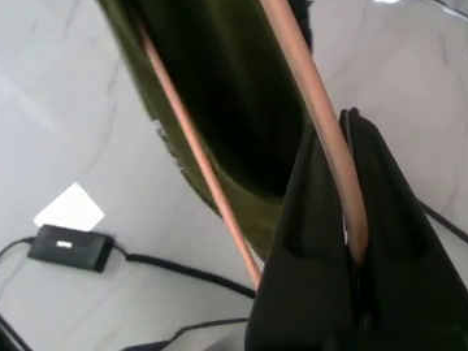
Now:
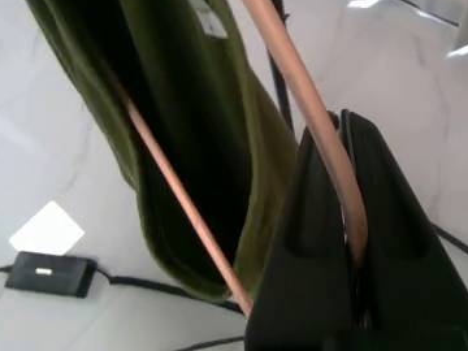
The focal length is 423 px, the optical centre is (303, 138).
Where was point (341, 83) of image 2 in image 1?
[362, 77]
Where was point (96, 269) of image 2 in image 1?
[114, 246]
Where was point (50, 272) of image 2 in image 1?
[69, 245]
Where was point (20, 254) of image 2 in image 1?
[42, 226]
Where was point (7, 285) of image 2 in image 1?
[29, 255]
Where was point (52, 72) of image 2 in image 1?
[81, 54]
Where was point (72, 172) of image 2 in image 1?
[95, 151]
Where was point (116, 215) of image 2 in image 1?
[135, 195]
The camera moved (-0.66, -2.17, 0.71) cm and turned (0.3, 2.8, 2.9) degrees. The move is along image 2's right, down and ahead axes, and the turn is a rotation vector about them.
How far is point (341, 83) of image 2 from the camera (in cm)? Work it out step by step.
Match in image 1: (362, 77)
Lens distortion: small
Without the rotation = (362, 77) rotated by (-0.3, -2.8, -2.9) degrees = (338, 77)
Shift in y = 77 - 83 = -6 px, too small to triangulate
Estimated depth ≈ 140.5 cm
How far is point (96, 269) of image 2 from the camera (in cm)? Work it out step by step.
Match in image 1: (114, 246)
Lens distortion: small
Without the rotation = (114, 246) rotated by (-0.3, -2.8, -2.9) degrees = (94, 261)
Shift in y = 261 - 269 = -8 px, too small to triangulate
Estimated depth ≈ 114.1 cm
